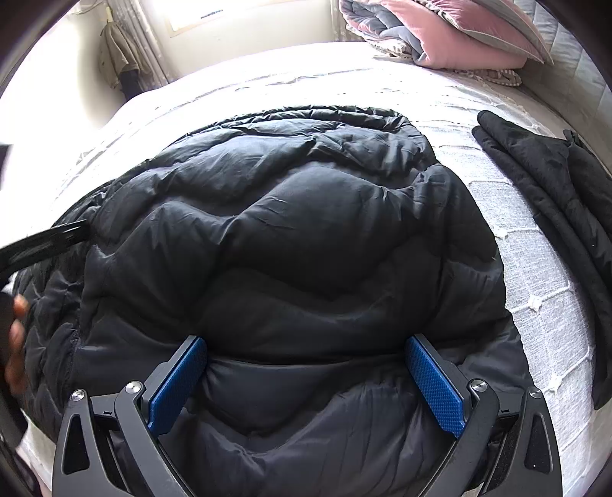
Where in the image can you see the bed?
[542, 306]

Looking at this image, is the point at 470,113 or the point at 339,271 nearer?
the point at 339,271

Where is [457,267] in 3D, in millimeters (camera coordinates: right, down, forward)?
(70, -1, 97)

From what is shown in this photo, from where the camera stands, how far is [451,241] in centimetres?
9.9

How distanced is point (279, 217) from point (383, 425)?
9.7 cm

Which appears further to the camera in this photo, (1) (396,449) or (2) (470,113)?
(2) (470,113)

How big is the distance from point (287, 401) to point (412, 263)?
0.08 m

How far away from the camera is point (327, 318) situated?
93 mm

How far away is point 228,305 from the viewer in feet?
0.32

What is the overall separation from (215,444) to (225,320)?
0.194 ft

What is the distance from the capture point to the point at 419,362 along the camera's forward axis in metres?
0.09

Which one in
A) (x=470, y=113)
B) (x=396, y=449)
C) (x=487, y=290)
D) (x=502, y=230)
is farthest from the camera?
(x=470, y=113)

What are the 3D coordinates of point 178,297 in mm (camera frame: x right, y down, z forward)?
(-62, 13, 99)

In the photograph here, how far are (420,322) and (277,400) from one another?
0.07 m

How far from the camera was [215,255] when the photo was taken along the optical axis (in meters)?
0.09

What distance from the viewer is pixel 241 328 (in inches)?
3.76

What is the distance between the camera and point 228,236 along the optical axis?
9.2 cm

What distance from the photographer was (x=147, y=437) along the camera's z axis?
38mm
